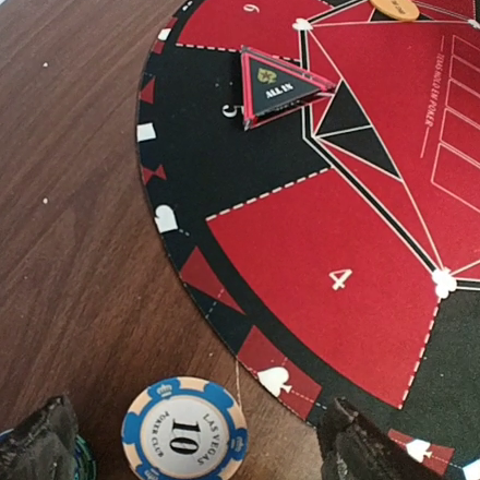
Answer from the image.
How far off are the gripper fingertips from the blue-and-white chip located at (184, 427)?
Estimated at 15 millimetres.
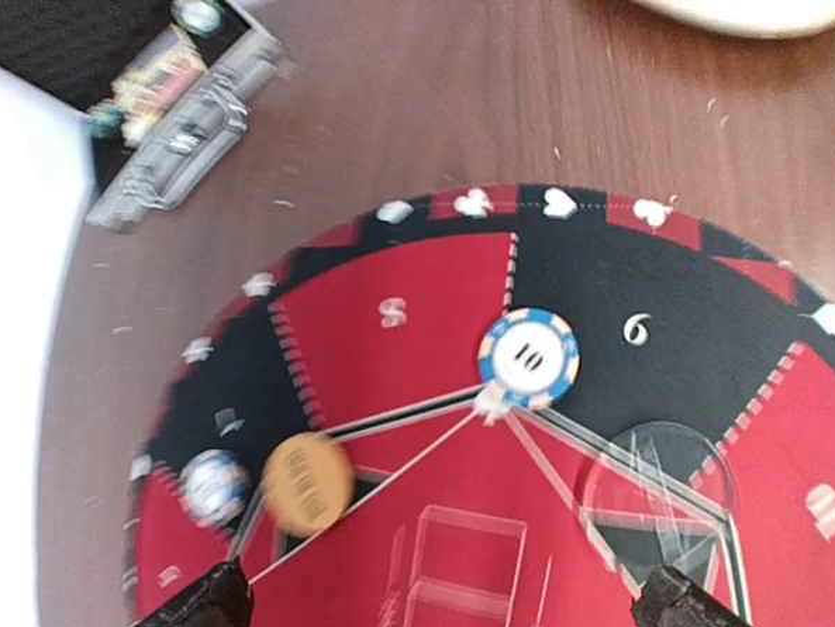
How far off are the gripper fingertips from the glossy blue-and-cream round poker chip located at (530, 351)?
Estimated at 115 millimetres.
